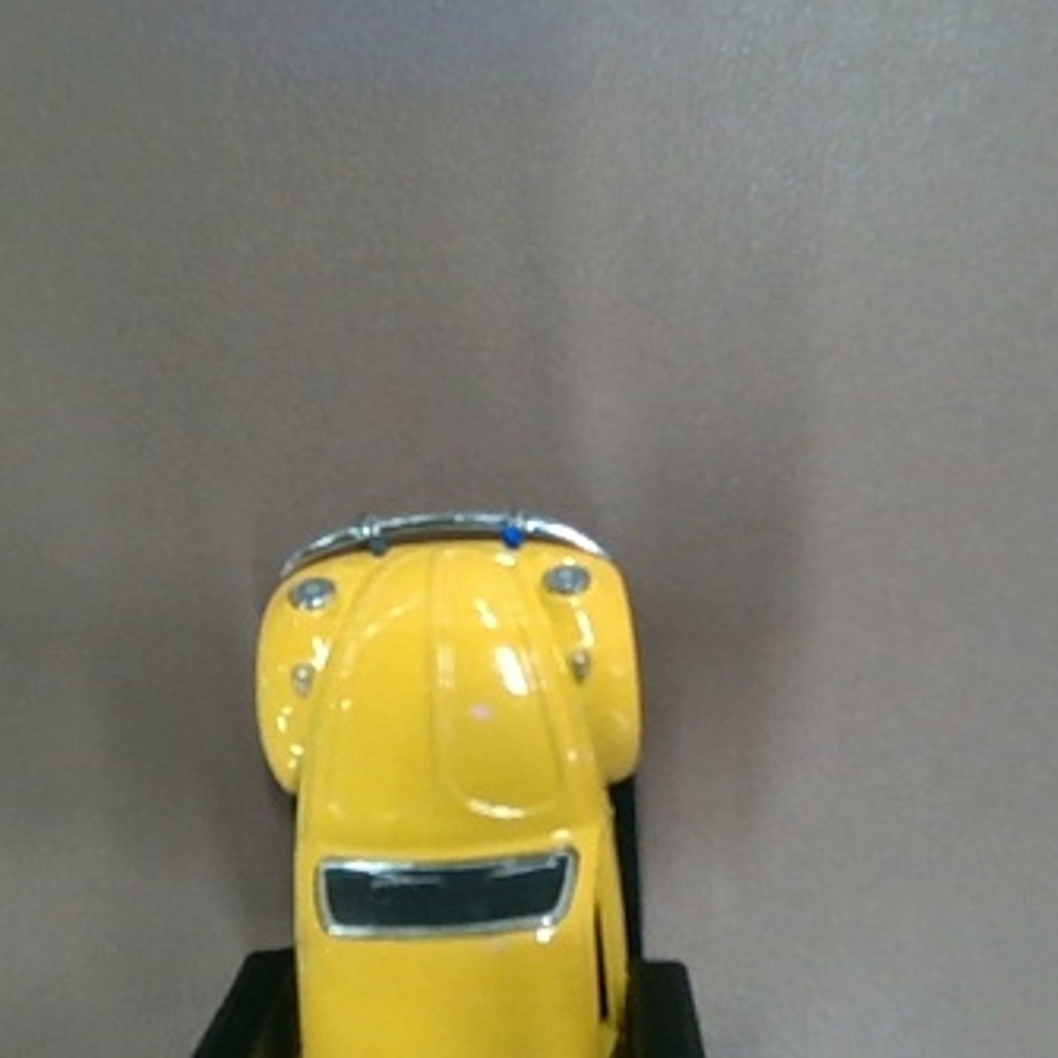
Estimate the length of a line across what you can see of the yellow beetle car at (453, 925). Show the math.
Actual span: about 3.7 cm
Opposite edges: (293, 926), (622, 924)
Span in pixels = sqrt((622 - 293)^2 + (926 - 924)^2) = 329 px
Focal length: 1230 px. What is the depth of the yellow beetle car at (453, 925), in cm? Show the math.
Depth = focal length * actual span / span in pixels = 1230 * 3.7 / 329 = 13.8 cm
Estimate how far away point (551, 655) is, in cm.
13.8
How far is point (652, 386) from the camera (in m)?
0.158
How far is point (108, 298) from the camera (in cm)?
15.5
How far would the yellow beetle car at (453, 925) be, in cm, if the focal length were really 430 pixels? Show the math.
Depth = focal length * actual span / span in pixels = 430 * 3.7 / 329 = 4.8 cm
